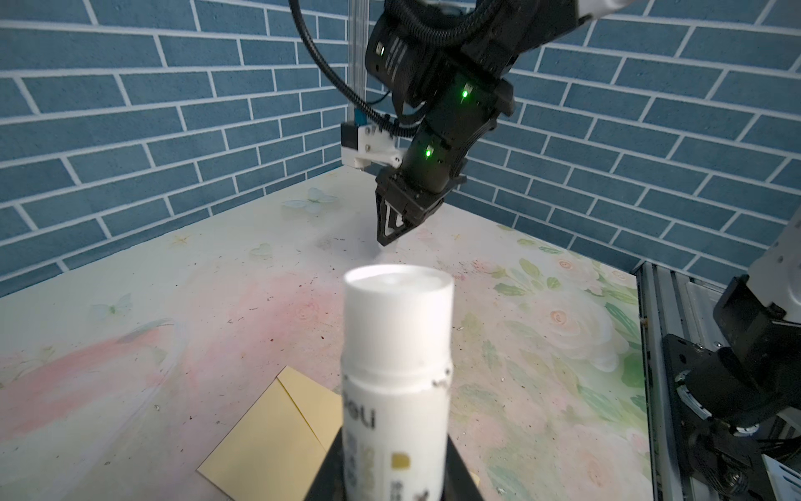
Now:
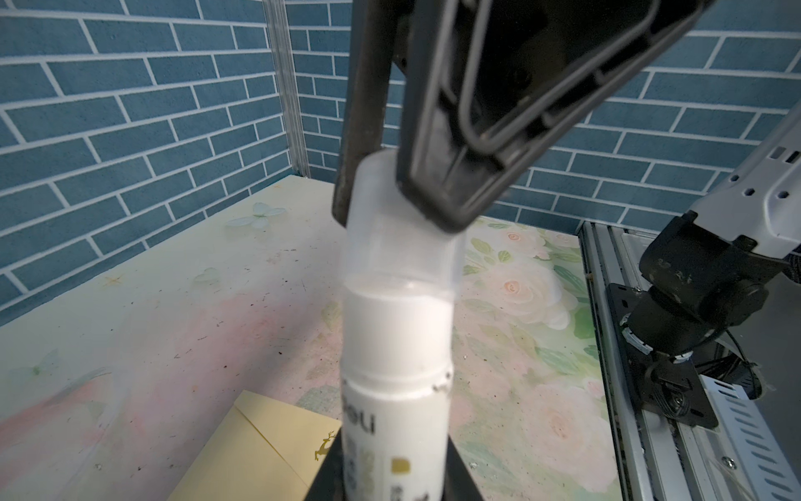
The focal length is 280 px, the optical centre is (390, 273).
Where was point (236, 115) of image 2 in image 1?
[306, 101]
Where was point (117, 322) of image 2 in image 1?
[181, 279]
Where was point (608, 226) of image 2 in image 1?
[672, 271]
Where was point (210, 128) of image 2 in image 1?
[282, 111]
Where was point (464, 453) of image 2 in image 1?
[491, 474]
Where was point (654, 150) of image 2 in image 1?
[742, 199]
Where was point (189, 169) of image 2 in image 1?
[258, 147]
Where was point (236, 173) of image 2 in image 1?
[297, 156]
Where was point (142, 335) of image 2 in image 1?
[201, 295]
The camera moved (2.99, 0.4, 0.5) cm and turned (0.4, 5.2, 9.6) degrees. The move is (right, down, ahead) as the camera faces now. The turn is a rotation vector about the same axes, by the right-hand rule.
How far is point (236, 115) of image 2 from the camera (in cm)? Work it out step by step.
Same point in image 1: (306, 101)
Lens distortion: small, but non-square pixels can throw off triangulation
Depth by eye ≈ 60.0 cm
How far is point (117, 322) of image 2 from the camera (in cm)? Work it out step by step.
Same point in image 1: (181, 279)
Lens distortion: small
Without the rotation = (181, 279) rotated by (-0.4, -5.2, -9.6) degrees = (143, 321)
Parallax in x = 143 − 117 = 26 px
Pixels from centre = 143 − 390 = -247 px
Depth = (focal length × move right − pixels from centre × move ahead) ÷ parallax = (280 × 2.99 − (-247) × 0.5) ÷ 26 = (837.2 − (-123.5)) ÷ 26 = 960.7 ÷ 26 = 37.0 cm
